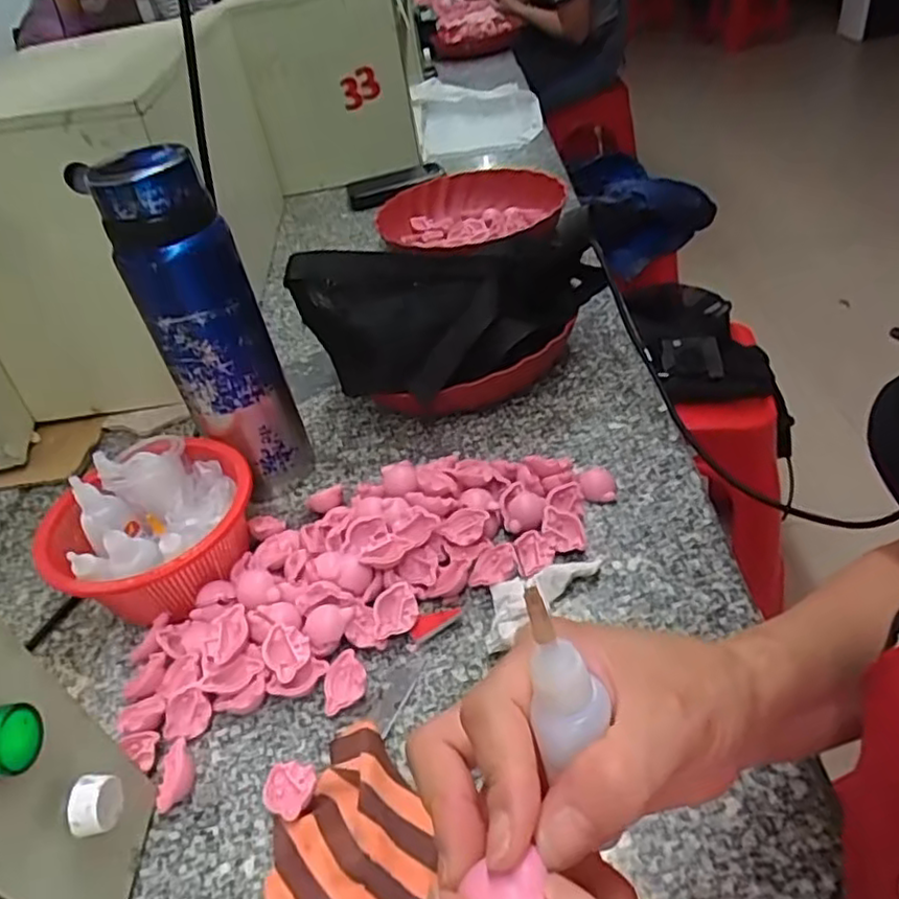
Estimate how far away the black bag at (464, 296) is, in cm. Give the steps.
Edge pixels: (309, 328), (606, 282)
Real span ≈ 26.2 cm
Span in the image = √((606 - 309)² + (328 - 282)²) = 301 px
Focal length ≈ 700 px
Distance = focal length · real span / span in the image = 700 · 26.2 / 301 = 60.9 cm
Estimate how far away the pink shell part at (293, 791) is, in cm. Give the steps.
Edge pixels: (289, 761), (289, 821)
Real span ≈ 3.4 cm
Span in the image = 821 - 761 = 60 px
Distance = focal length · real span / span in the image = 700 · 3.4 / 60 = 39.7 cm
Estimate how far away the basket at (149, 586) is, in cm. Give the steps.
Edge pixels: (33, 538), (250, 538)
Real span ≈ 16.0 cm
Span in the image = 250 - 33 = 217 px
Distance = focal length · real span / span in the image = 700 · 16.0 / 217 = 51.6 cm
